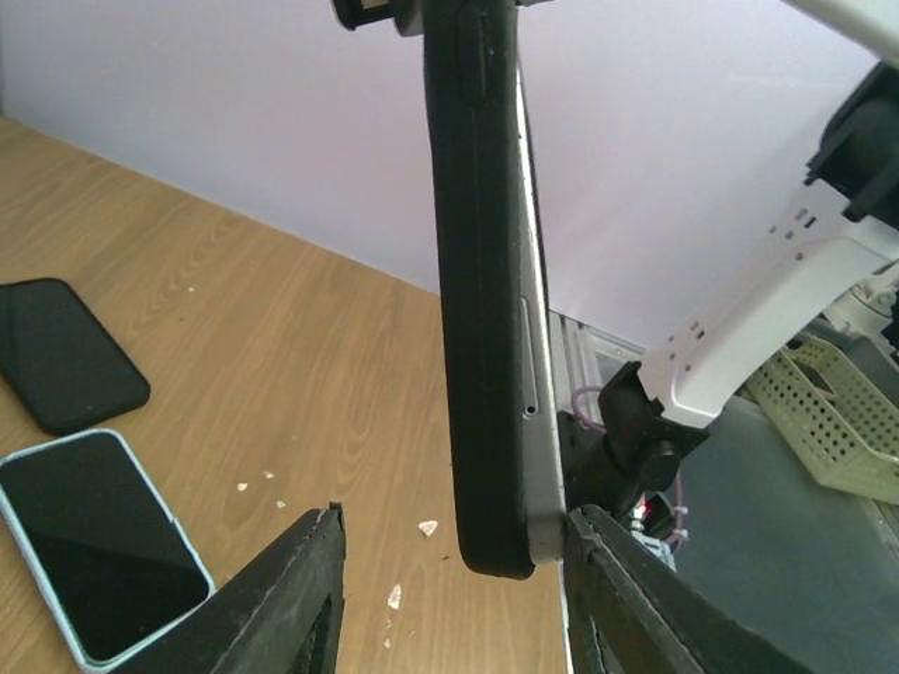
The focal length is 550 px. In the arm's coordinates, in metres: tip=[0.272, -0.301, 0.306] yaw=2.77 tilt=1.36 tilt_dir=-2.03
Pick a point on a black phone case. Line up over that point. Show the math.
Black phone case: at (469, 34)
Going straight down, the gripper lands at: (451, 540)
Offset right in the image ≈ -0.026 m (as if seen from straight overhead; perspective puts the point's pixel right of the landing spot)
Offset up in the image ≈ 0.025 m
Image right, in the arm's axes = (cos(yaw), sin(yaw)) = (cos(2.77), sin(2.77)) = (-0.932, 0.363)
Image up, in the arm's axes = (-sin(yaw), cos(yaw)) = (-0.363, -0.932)
Move = offset right × image right + offset up × image up = -0.026 × (-0.932, 0.363) + 0.025 × (-0.363, -0.932) = (0.015, -0.033) m
New position = tip + move = (0.272, -0.301) + (0.015, -0.033) = (0.287, -0.334) m
Distance to move = √(0.015² + (-0.033)²) = 0.036 m
Already lined up (within 0.02 m)? 0.036 ≥ 0.02, so no
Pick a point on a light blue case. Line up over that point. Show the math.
Light blue case: at (23, 541)
Going straight down, the gripper lands at: (451, 540)
Offset right in the image ≈ -0.150 m
Offset up in the image ≈ 0.121 m
Image right, in the arm's axes = (cos(yaw), sin(yaw)) = (cos(2.77), sin(2.77)) = (-0.932, 0.363)
Image up, in the arm's axes = (-sin(yaw), cos(yaw)) = (-0.363, -0.932)
Move = offset right × image right + offset up × image up = -0.150 × (-0.932, 0.363) + 0.121 × (-0.363, -0.932) = (0.096, -0.167) m
New position = tip + move = (0.272, -0.301) + (0.096, -0.167) = (0.368, -0.468) m
Distance to move = √(0.096² + (-0.167)²) = 0.193 m
Already lined up (within 0.02 m)? 0.193 ≥ 0.02, so no
